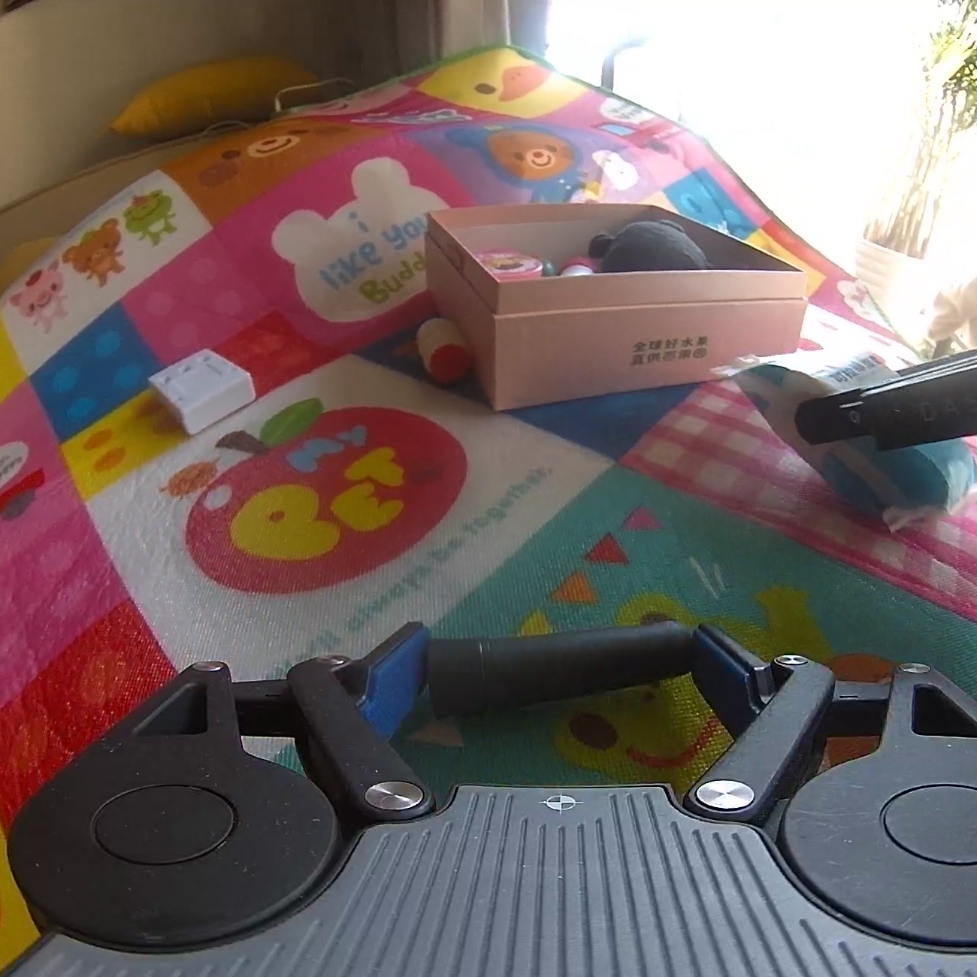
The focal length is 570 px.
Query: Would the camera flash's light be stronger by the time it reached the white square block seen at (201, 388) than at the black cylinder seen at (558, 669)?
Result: no
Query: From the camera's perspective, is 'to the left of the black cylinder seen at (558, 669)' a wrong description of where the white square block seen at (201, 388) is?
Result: no
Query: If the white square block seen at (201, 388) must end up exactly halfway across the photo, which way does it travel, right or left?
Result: right
